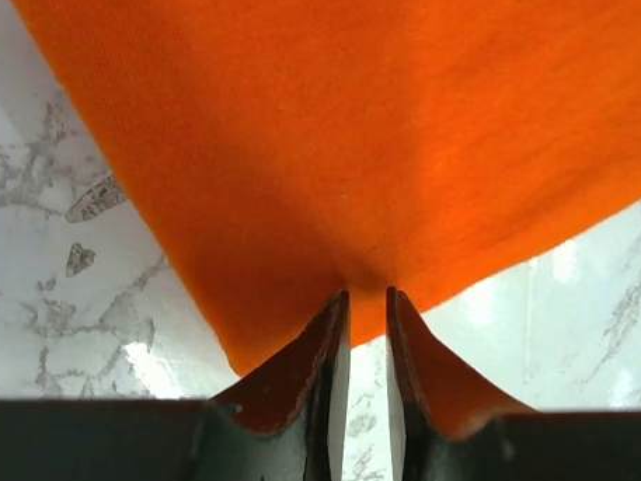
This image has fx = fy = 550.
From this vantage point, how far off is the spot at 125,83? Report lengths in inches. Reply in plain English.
The spot at 125,83 sits about 4.3 in away.
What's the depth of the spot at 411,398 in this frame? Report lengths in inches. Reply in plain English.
Maybe 3.1 in.
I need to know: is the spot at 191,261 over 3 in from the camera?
yes
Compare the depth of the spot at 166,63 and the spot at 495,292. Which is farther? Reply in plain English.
Probably the spot at 495,292.
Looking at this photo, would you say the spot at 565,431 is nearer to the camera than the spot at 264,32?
yes
